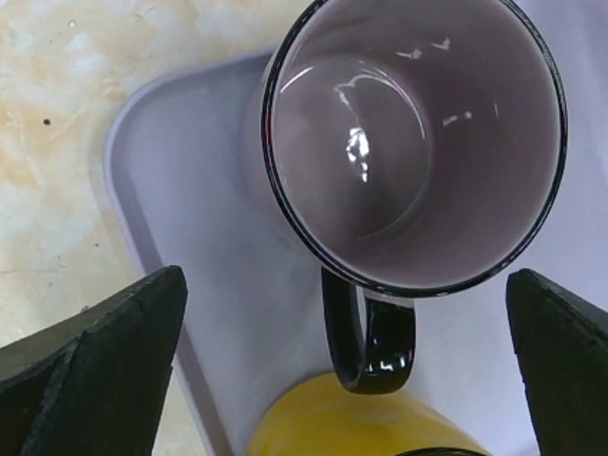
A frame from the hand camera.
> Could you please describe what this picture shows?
A purple-grey cup with a black rim and black handle sits on a pale lilac-grey tray beside a partly visible yellow item, with dark gripper fingers at the left and right edges and a beige mottled surface beneath.
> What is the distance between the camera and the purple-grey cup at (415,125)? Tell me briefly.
The depth is 0.227 m.
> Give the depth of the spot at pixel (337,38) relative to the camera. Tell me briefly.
It's about 0.194 m away.
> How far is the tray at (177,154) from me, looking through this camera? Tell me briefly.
0.217 m from the camera.
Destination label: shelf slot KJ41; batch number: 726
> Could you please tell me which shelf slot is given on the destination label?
KJ41
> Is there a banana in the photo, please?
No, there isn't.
